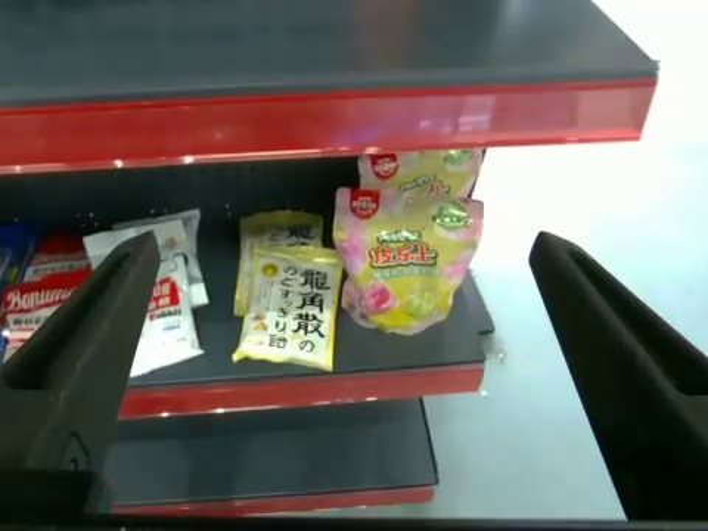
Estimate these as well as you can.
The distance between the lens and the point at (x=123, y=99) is 29.0 cm.
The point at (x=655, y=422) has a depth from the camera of 8.4 cm.
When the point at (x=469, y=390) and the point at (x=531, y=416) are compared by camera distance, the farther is the point at (x=531, y=416).
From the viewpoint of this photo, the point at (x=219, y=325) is 66.5 cm away.
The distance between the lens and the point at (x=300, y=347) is 63.6 cm.
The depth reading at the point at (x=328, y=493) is 92.4 cm.
